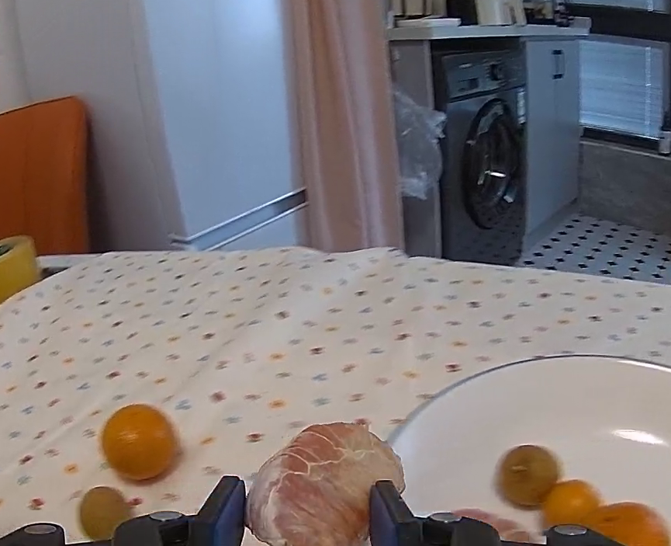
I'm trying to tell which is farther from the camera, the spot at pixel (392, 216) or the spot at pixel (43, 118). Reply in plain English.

The spot at pixel (392, 216) lies farther out.

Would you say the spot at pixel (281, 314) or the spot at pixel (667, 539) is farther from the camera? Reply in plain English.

The more distant is the spot at pixel (281, 314).

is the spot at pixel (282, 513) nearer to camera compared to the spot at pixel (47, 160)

yes

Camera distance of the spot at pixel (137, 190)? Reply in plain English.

The spot at pixel (137, 190) sits about 1035 mm away.

